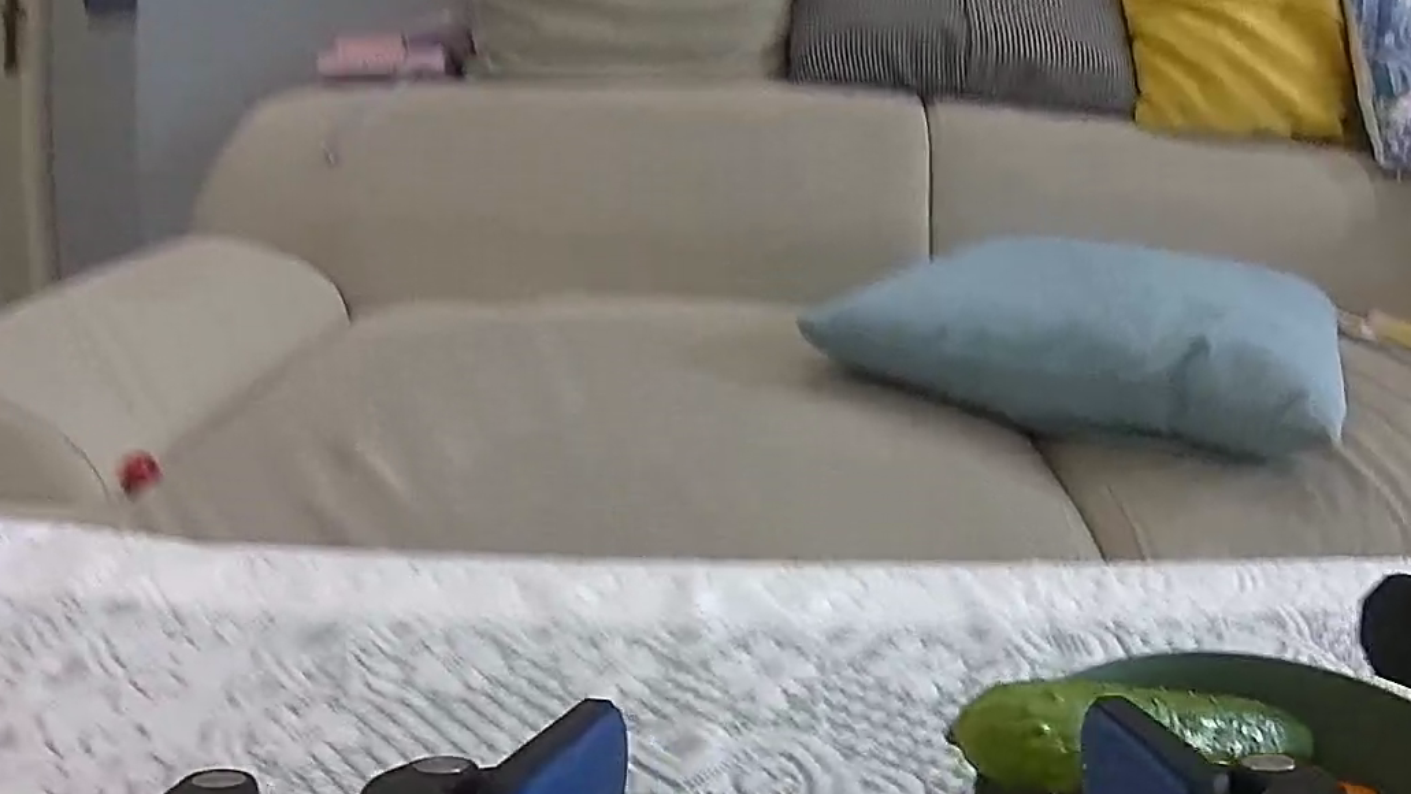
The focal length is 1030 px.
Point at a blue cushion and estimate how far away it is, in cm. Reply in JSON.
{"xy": [1049, 334], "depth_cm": 79.9}
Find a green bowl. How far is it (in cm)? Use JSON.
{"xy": [1376, 735], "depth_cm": 33.8}
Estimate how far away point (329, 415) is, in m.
0.749
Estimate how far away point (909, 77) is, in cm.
129.2
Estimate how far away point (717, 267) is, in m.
1.236
